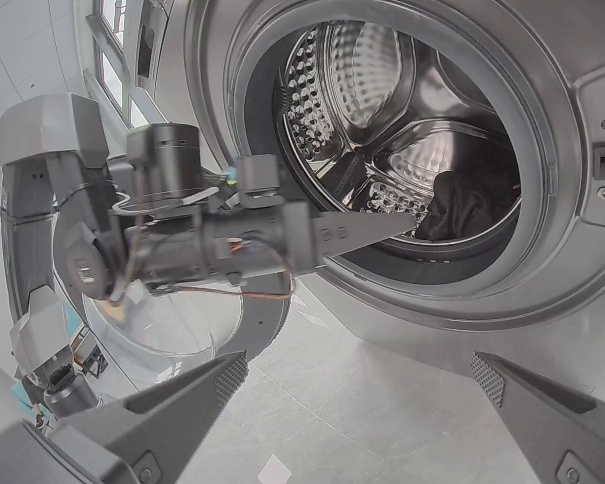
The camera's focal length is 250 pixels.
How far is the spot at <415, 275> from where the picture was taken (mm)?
Its depth is about 288 millimetres.
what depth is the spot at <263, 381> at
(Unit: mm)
The camera is 627 millimetres from the spot at <263, 381>.
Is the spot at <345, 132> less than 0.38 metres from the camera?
No
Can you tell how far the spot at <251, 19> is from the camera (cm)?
I'd estimate 15.0 centimetres.
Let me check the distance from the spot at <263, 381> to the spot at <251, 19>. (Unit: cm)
~73.0 centimetres
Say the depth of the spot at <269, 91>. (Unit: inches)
It's roughly 9.5 inches from the lens.
